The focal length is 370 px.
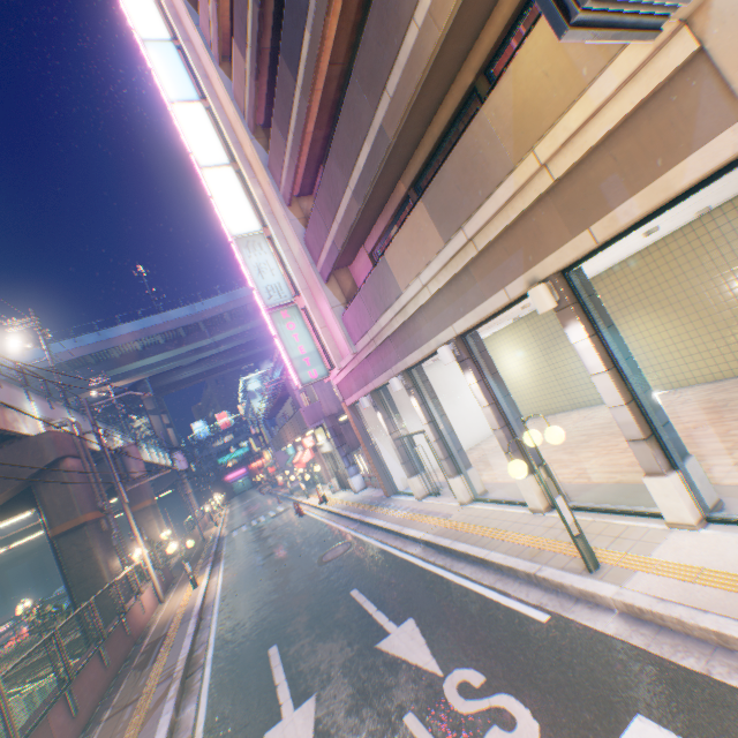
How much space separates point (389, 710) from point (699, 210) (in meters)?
11.5

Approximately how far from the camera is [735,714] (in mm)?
3225

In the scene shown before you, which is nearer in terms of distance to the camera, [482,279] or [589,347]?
[589,347]

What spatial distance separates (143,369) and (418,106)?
57.5 m

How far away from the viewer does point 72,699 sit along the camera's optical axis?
802cm

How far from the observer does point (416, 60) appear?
6.19 m

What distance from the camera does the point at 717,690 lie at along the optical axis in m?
3.46

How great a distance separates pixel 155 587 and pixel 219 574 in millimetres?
2660

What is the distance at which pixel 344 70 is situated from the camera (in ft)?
32.0

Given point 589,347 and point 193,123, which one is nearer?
point 589,347

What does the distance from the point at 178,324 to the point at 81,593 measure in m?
38.0

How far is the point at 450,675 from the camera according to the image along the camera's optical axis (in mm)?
5133

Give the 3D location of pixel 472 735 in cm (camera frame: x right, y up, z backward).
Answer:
(116, -412, -416)

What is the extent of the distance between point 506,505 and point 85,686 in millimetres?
11030

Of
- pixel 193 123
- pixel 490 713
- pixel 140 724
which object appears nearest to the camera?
pixel 490 713

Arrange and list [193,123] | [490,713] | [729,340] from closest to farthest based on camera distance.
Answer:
1. [490,713]
2. [729,340]
3. [193,123]

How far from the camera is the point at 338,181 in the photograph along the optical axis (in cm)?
968

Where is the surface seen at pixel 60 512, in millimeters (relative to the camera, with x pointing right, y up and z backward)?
(-13937, -6486, -16672)

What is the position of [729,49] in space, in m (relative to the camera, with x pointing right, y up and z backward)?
(3.32, 2.95, -3.40)

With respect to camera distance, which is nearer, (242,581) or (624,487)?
(624,487)

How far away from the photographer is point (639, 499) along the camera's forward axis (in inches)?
264

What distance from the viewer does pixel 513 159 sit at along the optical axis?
538 centimetres

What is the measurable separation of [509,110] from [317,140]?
8.16 m
